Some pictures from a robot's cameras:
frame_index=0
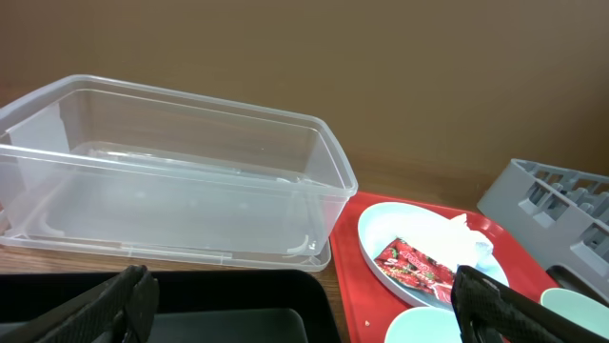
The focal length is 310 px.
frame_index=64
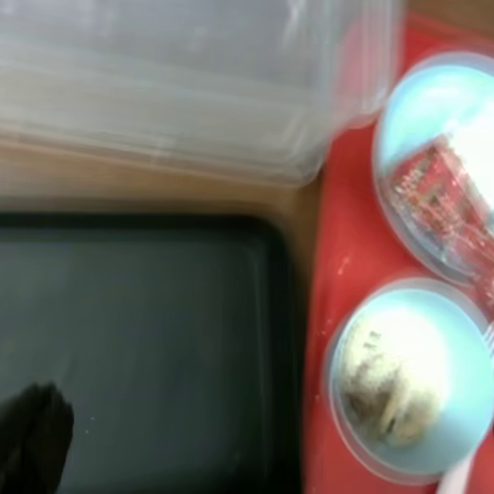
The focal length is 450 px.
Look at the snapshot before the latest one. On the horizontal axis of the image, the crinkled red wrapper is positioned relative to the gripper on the right.
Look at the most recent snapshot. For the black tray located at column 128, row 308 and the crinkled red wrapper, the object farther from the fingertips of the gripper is the crinkled red wrapper.
